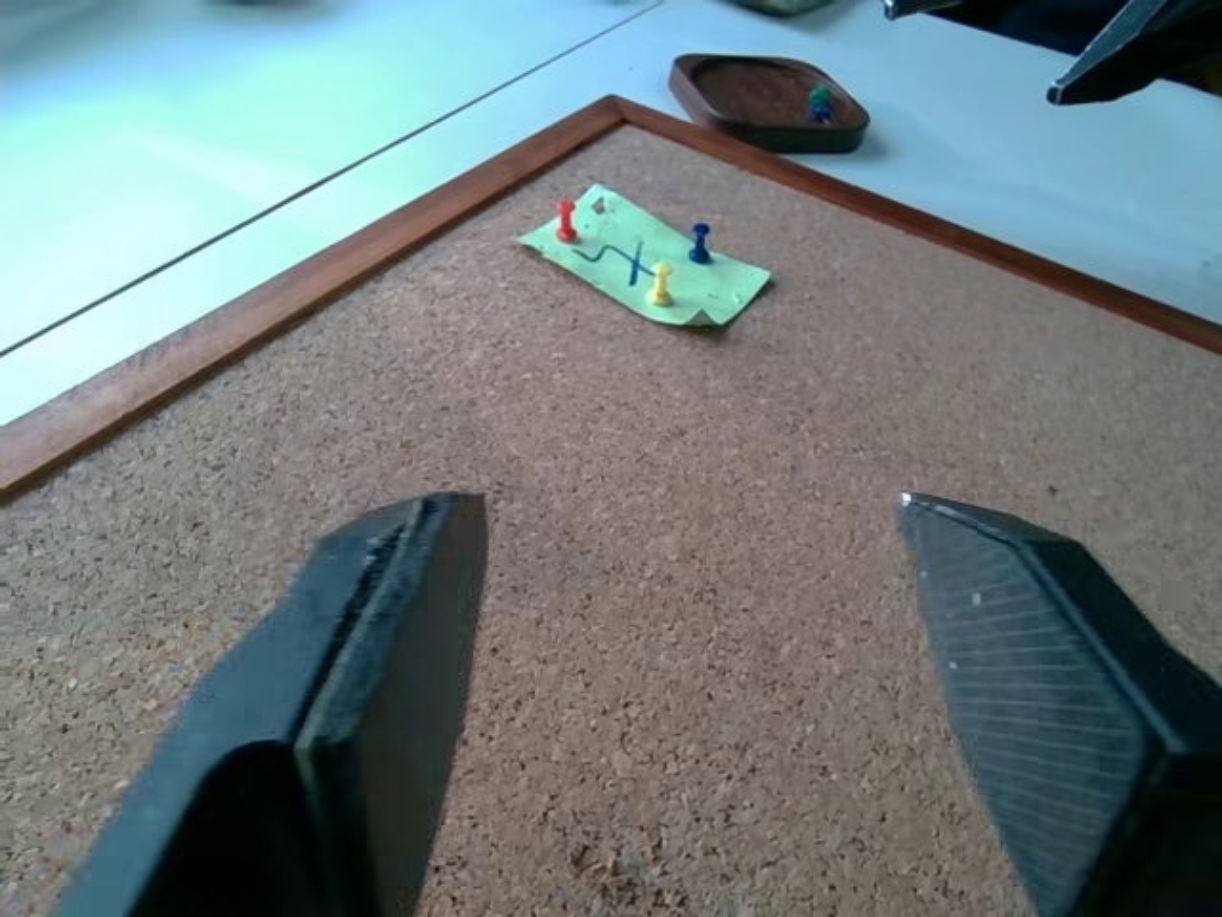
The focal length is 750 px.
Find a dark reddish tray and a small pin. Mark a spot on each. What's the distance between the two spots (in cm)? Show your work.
Dark reddish tray: at (745, 98), depth ≈ 38.2 cm
Small pin: at (820, 100), depth ≈ 38.8 cm
Offset across the image ≈ 4.0 cm
Depth offset = 38.8 - 38.2 = 0.6 cm
Distance = sqrt(offset across the image^2 + depth offset^2) = sqrt(4.0^2 + 0.6^2) = 4.0 cm
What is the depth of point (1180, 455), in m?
0.224
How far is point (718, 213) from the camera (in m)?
0.295
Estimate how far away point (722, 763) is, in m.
0.145
